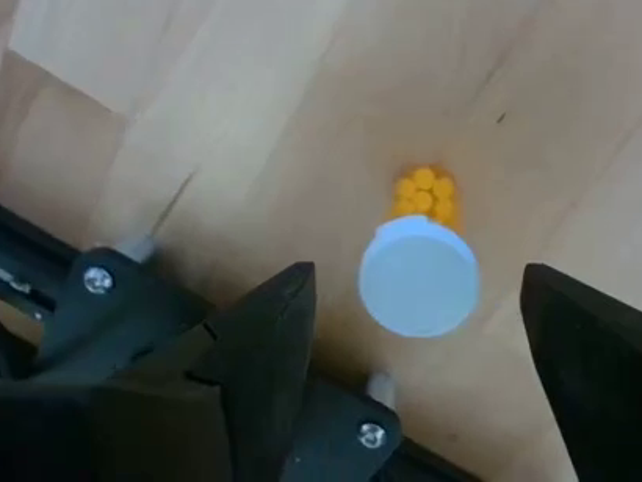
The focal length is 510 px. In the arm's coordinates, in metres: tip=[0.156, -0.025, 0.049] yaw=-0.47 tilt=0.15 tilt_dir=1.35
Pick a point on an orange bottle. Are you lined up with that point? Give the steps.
Orange bottle: pixel (418, 271)
Spot straight below the gripper: (416, 288)
Offset right in the picture ≈ 0.000 m
Offset up in the picture ≈ 0.004 m
Picture right, in the arm's axes = (cos(yaw), sin(yaw)) = (cos(-0.47), sin(-0.47)) = (0.892, -0.453)
Picture up, in the arm's axes = (-sin(yaw), cos(yaw)) = (0.453, 0.892)
Move = offset right × picture right + offset up × picture up = 0.000 × (0.892, -0.453) + 0.004 × (0.453, 0.892) = (0.002, 0.004) m
Goal = tip + move = (0.156, -0.025) + (0.002, 0.004) = (0.158, -0.021) m
Distance to move = √(0.002² + 0.004²) = 0.004 m
Lined up (within 0.02 m)? 0.004 < 0.02, so yes
